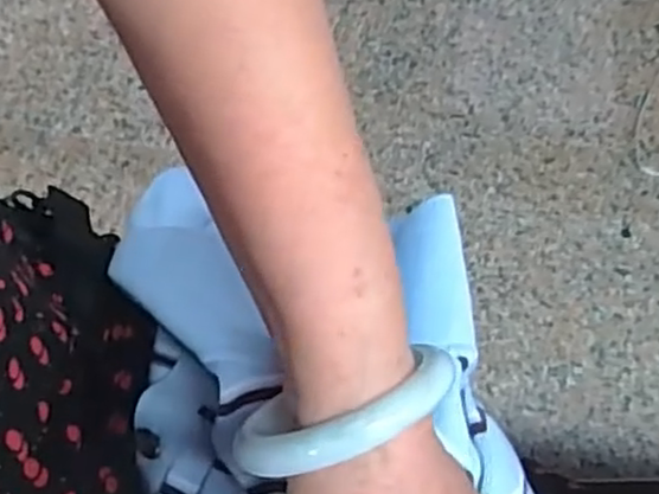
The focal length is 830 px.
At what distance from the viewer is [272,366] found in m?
0.302

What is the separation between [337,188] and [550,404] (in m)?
0.836

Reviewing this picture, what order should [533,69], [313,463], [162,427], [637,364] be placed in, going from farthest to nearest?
[533,69] → [637,364] → [162,427] → [313,463]

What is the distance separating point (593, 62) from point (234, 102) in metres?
0.986

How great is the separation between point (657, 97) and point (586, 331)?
13.04 inches

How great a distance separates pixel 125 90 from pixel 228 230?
962mm

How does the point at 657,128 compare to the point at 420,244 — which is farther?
the point at 657,128

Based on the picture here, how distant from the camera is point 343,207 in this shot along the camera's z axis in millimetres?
226

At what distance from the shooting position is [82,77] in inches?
45.81

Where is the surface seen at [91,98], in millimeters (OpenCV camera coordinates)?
(-327, -204, 1154)

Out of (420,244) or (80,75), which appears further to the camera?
(80,75)

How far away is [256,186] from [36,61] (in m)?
1.052

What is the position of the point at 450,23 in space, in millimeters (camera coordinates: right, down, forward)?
(167, -308, 1145)

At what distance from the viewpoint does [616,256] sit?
1.038m

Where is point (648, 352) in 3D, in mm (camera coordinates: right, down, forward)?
(389, 129, 1003)

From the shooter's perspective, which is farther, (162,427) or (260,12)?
(162,427)

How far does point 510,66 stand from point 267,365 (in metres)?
0.906

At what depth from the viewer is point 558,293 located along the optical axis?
3.395 feet

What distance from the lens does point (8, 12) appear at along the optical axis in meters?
1.203

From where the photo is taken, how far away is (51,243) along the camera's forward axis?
440 millimetres

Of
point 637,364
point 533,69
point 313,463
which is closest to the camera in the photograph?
point 313,463

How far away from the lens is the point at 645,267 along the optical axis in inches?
40.55

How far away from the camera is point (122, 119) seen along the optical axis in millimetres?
1144
